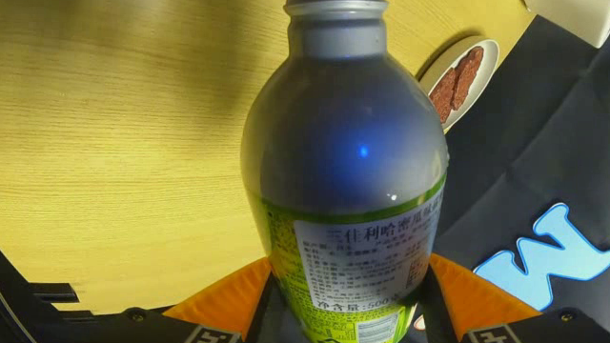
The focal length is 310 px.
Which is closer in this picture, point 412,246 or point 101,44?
point 412,246

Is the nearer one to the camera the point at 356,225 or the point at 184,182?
the point at 356,225

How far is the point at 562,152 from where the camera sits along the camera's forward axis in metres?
0.520

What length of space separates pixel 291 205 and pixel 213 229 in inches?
15.78

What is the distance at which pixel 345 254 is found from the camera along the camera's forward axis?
0.086 m

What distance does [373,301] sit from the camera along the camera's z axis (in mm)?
102

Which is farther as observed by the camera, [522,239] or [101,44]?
[522,239]

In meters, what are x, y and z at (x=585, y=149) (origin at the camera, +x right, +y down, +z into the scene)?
(0.609, -0.033, 0.480)

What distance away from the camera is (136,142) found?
0.265m

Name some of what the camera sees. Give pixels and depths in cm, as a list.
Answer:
- counter [102, 92]: 20.6 cm
- bottle [345, 159]: 7.2 cm
- small plate [460, 78]: 41.3 cm

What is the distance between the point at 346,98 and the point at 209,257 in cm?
52.0

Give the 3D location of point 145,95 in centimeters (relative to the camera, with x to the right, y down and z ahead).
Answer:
(-13.6, -6.6, 23.0)

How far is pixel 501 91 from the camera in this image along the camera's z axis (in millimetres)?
588

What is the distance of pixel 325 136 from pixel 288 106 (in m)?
0.014

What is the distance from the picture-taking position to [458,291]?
0.332ft

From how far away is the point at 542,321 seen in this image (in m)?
0.064

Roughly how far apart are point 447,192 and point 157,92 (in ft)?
2.301

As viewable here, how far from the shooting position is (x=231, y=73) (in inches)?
10.01
